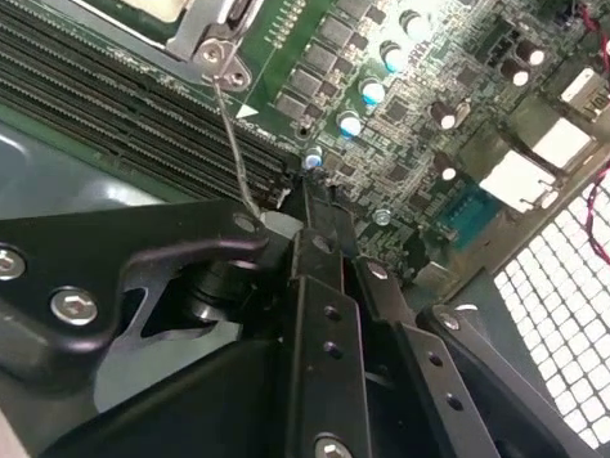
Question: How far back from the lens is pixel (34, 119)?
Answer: I'd say 0.195 m.

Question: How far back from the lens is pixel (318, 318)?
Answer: I'd say 0.088 m.

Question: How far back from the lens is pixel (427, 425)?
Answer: I'd say 0.077 m.

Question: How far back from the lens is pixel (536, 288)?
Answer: I'd say 0.176 m.

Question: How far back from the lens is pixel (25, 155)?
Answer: I'd say 0.194 m.

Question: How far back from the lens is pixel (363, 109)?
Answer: I'd say 0.198 m.

